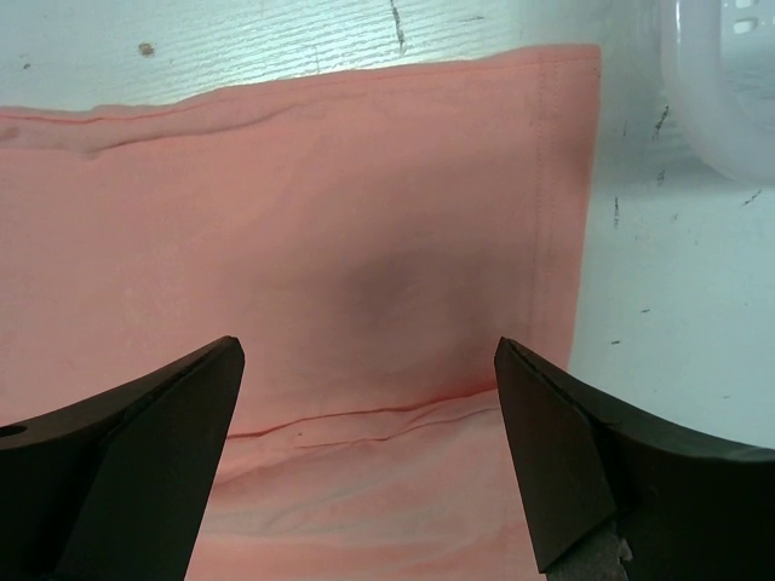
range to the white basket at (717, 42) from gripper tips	12.2 cm
